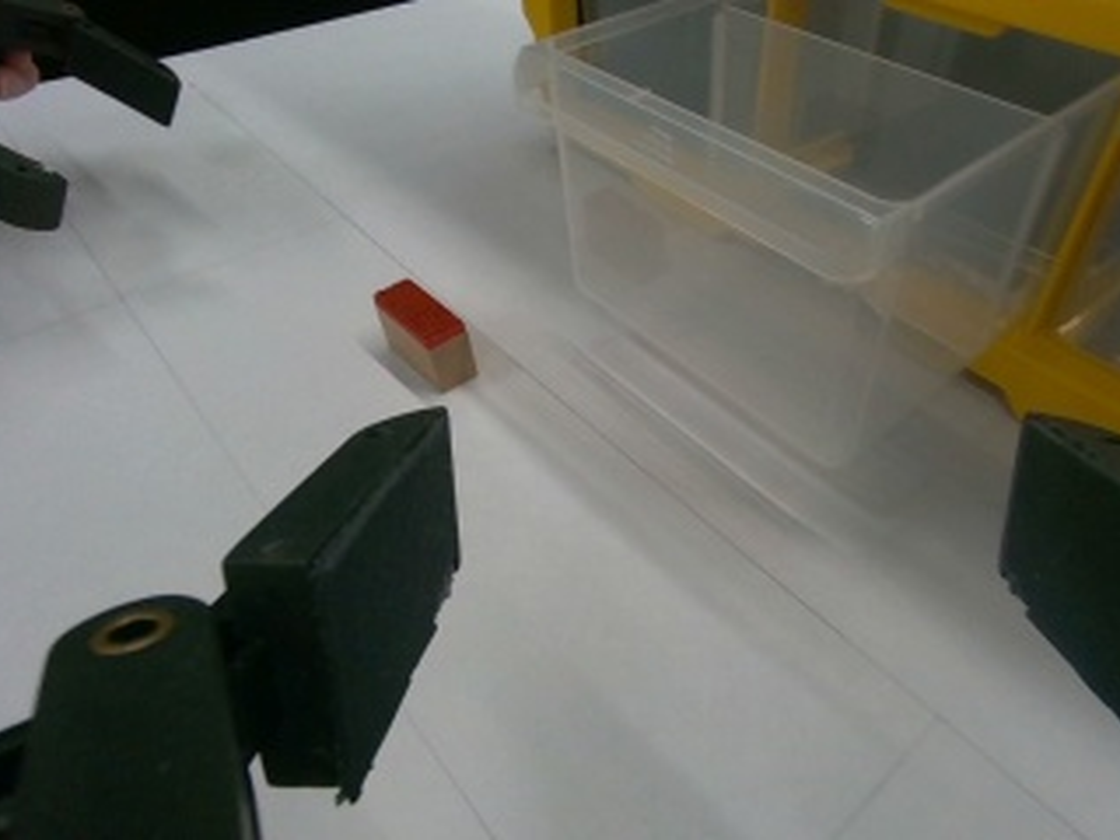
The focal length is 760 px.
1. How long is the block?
approx. 4.2 cm
